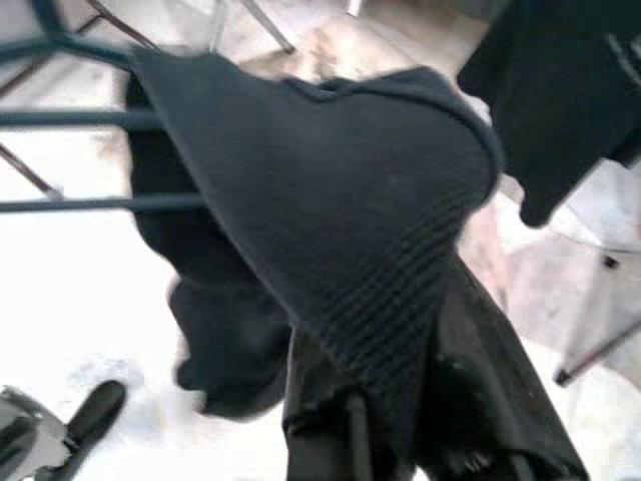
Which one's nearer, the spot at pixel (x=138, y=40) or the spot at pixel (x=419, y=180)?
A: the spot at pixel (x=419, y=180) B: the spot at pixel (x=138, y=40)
A
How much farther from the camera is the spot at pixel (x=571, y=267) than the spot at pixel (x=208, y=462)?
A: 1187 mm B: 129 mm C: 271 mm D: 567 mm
C
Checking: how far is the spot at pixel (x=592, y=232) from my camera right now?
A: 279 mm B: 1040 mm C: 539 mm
B
